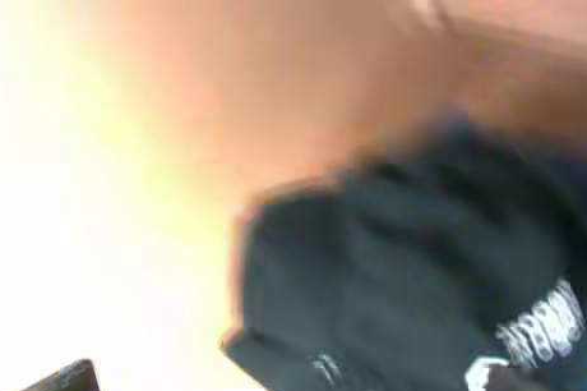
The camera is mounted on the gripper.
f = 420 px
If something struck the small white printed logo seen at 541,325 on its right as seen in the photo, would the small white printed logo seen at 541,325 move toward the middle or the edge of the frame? The middle
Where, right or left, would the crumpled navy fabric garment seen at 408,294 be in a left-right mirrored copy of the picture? Left
